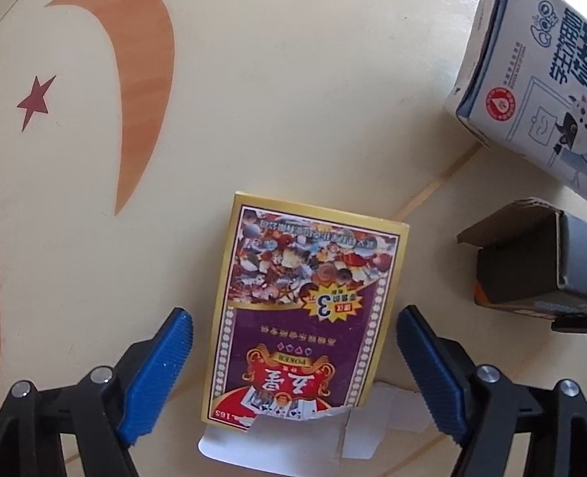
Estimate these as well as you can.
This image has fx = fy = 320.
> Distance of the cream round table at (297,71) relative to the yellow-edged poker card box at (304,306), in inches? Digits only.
3.8
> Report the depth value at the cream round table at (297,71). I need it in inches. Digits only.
4.8
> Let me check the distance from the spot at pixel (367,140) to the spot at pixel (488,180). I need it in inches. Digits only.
2.3
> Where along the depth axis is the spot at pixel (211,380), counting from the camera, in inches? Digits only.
4.0
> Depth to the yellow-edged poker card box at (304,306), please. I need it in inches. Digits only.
3.9
